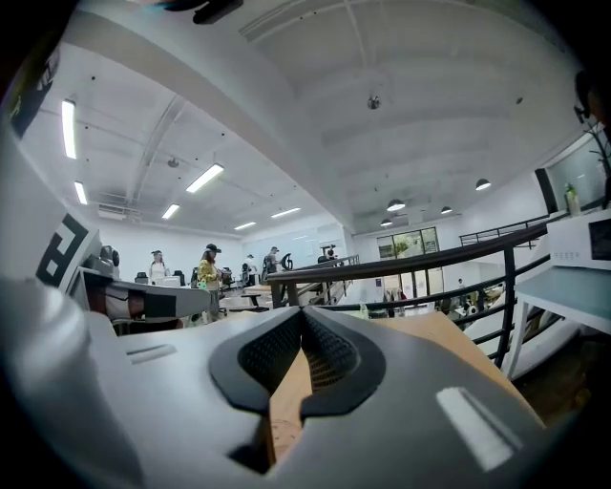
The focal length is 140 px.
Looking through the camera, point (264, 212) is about 6.67 meters away.
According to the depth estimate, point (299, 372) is 0.34 meters from the camera.
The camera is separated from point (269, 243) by 6.35 meters.
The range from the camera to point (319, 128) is 2.55 meters.
